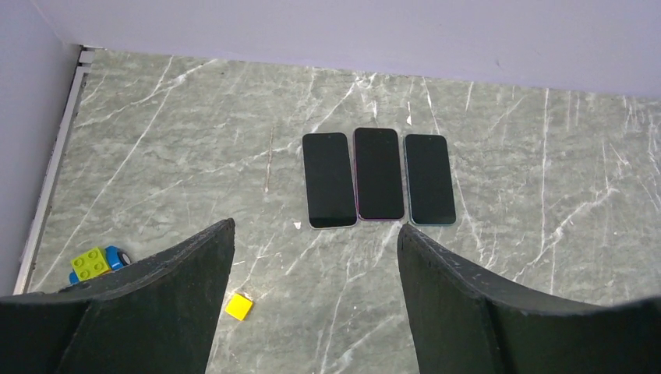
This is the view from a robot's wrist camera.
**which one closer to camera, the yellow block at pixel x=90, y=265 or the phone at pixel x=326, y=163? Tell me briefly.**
That would be the yellow block.

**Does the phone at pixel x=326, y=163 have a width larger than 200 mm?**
No

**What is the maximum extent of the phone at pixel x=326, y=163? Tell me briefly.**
Around 143 mm, longest side.

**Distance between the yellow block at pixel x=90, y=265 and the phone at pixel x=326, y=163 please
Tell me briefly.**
Roughly 323 mm.

